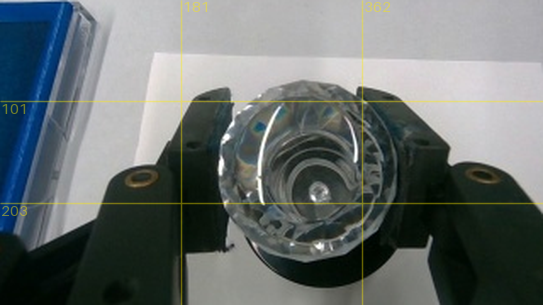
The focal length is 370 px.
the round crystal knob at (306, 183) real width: 4.0 centimetres
